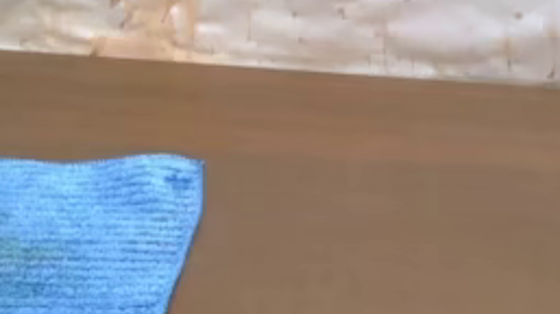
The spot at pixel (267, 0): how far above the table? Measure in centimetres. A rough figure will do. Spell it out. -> six centimetres
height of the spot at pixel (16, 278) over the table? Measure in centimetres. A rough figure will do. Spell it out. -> zero centimetres
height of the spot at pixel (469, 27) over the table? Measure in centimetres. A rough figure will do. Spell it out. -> five centimetres
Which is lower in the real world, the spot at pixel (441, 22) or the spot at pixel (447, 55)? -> the spot at pixel (447, 55)
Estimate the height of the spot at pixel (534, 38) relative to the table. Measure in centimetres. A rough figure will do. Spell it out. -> four centimetres
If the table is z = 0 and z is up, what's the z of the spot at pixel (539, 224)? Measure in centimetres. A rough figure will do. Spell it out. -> zero centimetres
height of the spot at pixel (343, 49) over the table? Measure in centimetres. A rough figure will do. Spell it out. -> two centimetres
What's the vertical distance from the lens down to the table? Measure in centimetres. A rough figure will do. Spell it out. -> twenty-five centimetres
